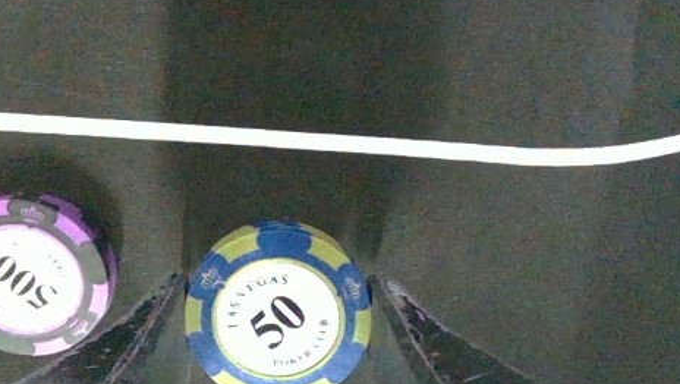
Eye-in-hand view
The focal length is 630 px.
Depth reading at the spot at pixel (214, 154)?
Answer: 14.5 cm
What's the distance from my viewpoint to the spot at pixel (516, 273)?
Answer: 16.3 cm
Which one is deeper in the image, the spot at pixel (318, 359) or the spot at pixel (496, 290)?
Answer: The spot at pixel (496, 290)
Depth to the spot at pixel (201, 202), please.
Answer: 14.8 cm
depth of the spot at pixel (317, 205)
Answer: 15.2 cm
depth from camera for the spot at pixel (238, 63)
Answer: 14.0 cm
